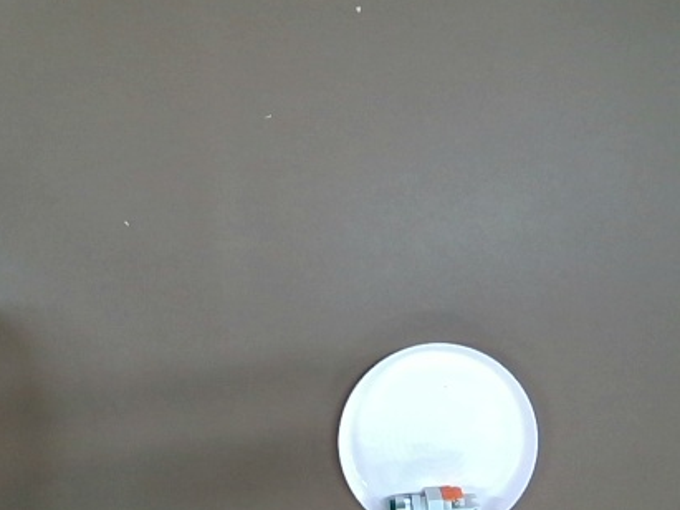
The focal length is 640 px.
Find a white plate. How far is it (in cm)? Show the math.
Pixel: (437, 416)
Edges: (340, 441), (536, 441)
Size in the image = 536 - 340 = 196 px
Actual size ≈ 18.3 cm
Depth = focal length · actual size / size in the image = 640 · 18.3 / 196 = 59.8 cm
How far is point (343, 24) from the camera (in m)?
0.591
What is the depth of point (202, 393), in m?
0.613
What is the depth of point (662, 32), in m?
0.584
